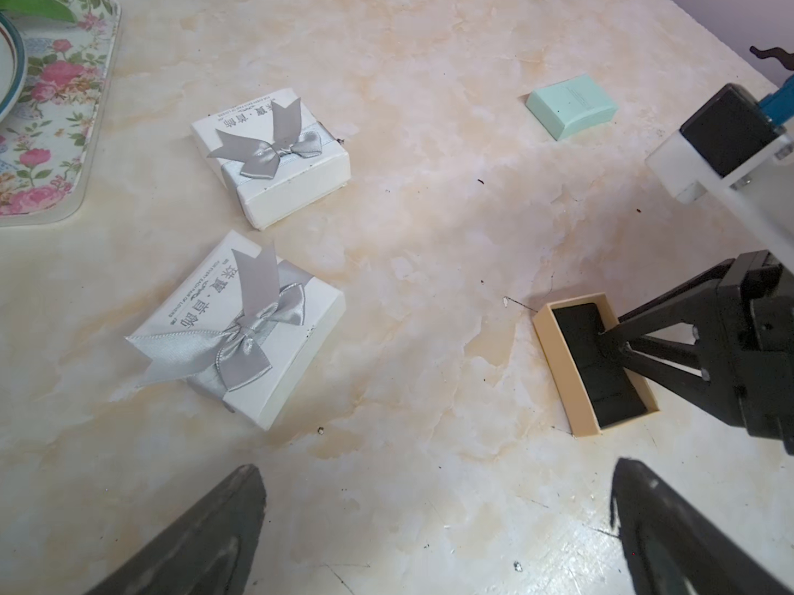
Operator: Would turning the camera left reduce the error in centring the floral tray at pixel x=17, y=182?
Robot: yes
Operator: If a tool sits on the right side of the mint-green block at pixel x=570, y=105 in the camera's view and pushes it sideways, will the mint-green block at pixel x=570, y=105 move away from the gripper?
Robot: no
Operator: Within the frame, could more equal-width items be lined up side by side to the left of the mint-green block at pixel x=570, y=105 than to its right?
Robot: yes
